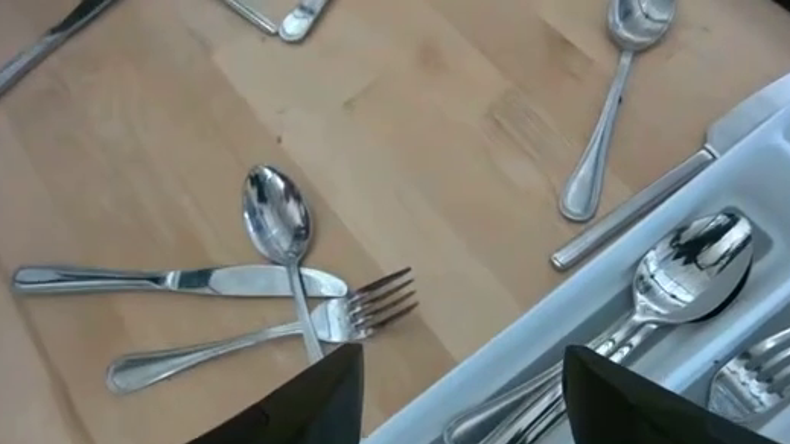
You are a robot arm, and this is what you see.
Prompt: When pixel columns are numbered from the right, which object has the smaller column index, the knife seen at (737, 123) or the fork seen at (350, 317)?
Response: The knife

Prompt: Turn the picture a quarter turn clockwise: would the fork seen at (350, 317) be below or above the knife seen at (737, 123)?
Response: Above

